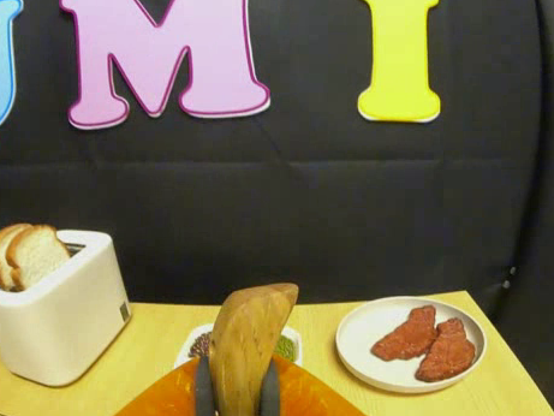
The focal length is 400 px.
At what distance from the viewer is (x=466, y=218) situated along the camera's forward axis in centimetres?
69.4

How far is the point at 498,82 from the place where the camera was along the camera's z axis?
24.25 inches

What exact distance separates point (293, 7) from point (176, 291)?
0.613 m

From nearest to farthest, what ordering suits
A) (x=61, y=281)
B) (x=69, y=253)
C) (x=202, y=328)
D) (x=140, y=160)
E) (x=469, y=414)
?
(x=469, y=414) < (x=61, y=281) < (x=69, y=253) < (x=202, y=328) < (x=140, y=160)

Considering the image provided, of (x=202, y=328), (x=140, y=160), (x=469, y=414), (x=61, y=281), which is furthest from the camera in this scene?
(x=140, y=160)

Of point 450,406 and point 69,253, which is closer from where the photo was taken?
point 450,406

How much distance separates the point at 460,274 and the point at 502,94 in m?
0.419

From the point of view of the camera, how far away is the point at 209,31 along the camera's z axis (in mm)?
554

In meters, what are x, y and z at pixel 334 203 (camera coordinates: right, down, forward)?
(0.100, -0.008, 0.661)

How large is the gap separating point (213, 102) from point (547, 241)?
736 mm

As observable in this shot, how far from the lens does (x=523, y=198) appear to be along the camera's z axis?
2.282 feet

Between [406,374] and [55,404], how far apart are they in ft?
1.378

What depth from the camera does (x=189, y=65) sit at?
57.0 cm

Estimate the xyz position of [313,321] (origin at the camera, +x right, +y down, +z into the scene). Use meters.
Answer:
(0.056, 0.190, 0.545)

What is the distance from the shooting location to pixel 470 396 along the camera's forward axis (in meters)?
0.350

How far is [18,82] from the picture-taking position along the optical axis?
1.784ft

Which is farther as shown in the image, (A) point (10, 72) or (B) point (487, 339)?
(A) point (10, 72)

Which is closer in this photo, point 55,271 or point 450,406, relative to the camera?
point 450,406

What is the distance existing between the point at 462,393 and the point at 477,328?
0.345ft

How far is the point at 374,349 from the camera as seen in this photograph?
1.460 feet

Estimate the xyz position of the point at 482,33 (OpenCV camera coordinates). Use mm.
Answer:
(403, -364, 585)

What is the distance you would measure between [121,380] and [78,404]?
0.071 meters

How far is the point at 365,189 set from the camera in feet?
2.156
